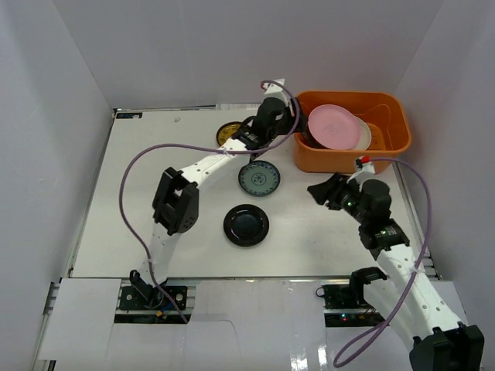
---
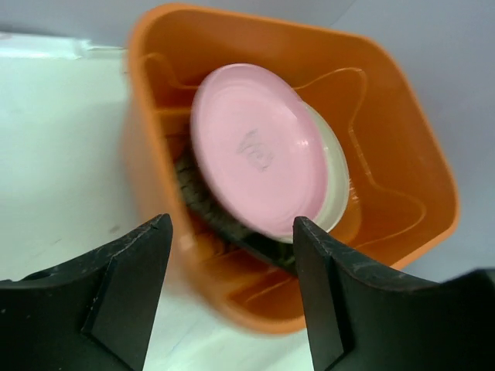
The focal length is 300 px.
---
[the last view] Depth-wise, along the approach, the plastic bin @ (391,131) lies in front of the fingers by 25.7 centimeters.
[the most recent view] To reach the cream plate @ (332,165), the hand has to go right.
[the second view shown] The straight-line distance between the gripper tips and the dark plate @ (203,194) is 14.2 centimeters.
